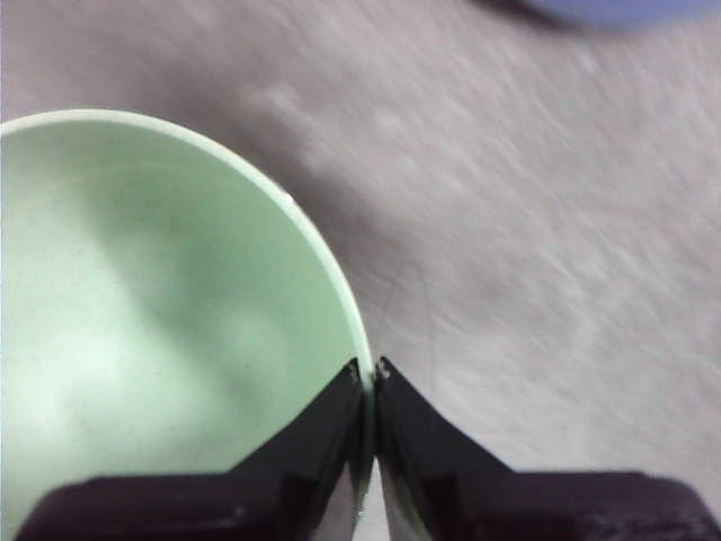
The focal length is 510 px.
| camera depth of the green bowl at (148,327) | 0.162 m. |
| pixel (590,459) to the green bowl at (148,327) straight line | 0.169 m. |
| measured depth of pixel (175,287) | 0.160 m. |
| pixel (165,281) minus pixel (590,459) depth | -0.039 m. |
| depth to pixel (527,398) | 0.202 m. |
